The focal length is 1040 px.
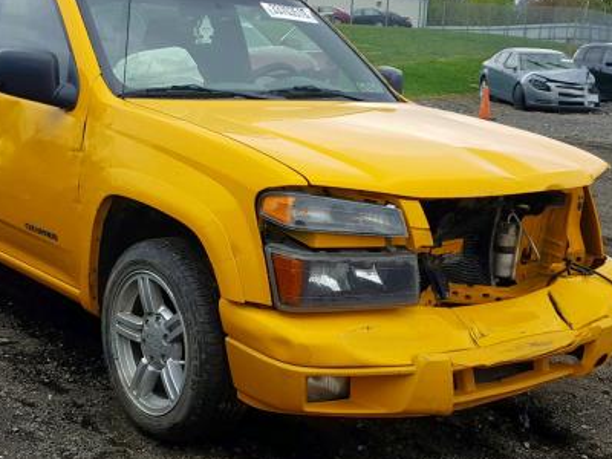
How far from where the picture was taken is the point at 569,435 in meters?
4.39

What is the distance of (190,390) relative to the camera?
3.74 metres

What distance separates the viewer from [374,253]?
11.6 ft

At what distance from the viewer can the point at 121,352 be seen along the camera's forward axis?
4182 mm

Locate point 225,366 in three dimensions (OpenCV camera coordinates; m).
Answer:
(-0.29, 0.49, 3.72)

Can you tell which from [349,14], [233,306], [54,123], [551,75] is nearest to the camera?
[233,306]

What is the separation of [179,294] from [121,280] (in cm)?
43

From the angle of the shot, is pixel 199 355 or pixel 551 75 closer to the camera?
pixel 199 355

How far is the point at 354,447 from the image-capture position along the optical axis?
4116 millimetres

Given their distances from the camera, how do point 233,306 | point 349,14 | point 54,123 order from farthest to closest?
point 349,14 > point 54,123 > point 233,306

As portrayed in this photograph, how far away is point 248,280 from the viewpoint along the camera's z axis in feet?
11.5

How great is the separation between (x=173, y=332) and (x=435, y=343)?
1.01 meters

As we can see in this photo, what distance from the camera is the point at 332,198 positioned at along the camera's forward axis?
11.5 feet

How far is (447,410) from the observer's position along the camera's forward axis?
354 cm

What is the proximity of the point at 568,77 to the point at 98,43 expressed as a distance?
20192 mm

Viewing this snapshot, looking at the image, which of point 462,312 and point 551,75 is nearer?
point 462,312

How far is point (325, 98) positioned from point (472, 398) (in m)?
1.85

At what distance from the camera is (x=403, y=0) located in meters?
75.6

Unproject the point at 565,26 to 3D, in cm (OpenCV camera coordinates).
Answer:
(1434, -1124, 5895)

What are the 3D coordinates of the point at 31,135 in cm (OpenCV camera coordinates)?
(-123, -42, 460)

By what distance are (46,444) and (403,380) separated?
1436 millimetres

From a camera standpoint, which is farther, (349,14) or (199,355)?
(349,14)

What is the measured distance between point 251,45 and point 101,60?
2.80 feet
